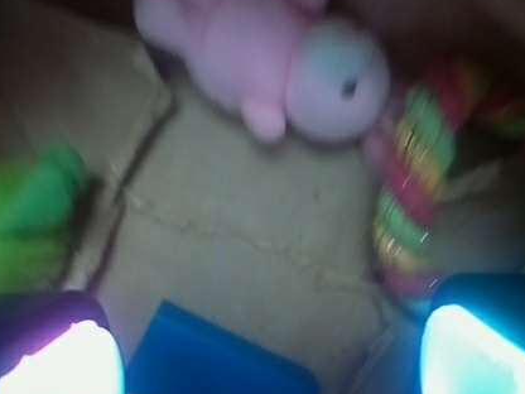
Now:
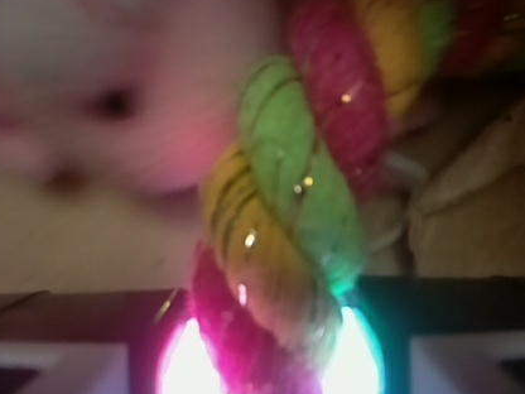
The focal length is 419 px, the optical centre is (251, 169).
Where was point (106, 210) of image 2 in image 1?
[266, 168]
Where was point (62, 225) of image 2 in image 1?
[244, 170]
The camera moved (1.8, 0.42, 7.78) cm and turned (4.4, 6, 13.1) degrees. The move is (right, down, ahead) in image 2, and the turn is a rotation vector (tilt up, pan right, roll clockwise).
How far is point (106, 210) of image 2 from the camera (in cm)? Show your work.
Match in image 1: (266, 168)
Lens distortion: small
Without the rotation = (266, 168) rotated by (-4.4, -6, -13.1) degrees = (225, 202)
Shift in x = 225 - 106 = 119 px
Pixels from centre = 225 - 251 = -26 px
Depth = (focal length · move right - pixels from centre · move ahead) / shift = (419 · 1.8 - (-26) · 7.78) / 119 = (754.2 - (-202.28)) / 119 = 956.48 / 119 = 8.0 cm
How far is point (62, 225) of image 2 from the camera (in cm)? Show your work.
Match in image 1: (244, 170)
Lens distortion: small
Without the rotation = (244, 170) rotated by (-4.4, -6, -13.1) degrees = (204, 209)
Shift in x = 204 - 62 = 142 px
Pixels from centre = 204 - 251 = -47 px
Depth = (focal length · move right - pixels from centre · move ahead) / shift = (419 · 1.8 - (-47) · 7.78) / 142 = (754.2 - (-365.66)) / 142 = 1119.86 / 142 = 7.9 cm
